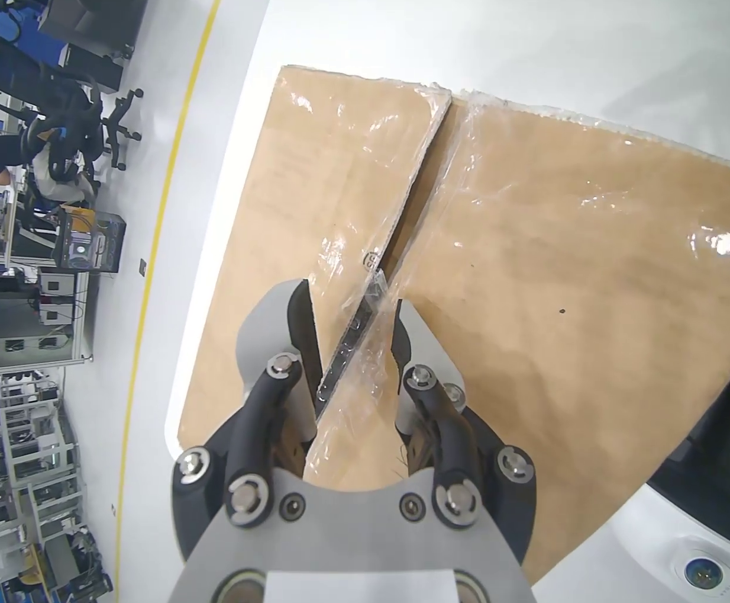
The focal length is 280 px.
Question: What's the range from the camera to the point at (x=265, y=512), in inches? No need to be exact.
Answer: 2 inches

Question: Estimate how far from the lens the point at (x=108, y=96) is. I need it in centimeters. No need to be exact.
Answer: 244 centimeters

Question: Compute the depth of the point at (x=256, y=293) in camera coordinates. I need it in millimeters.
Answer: 184 millimeters

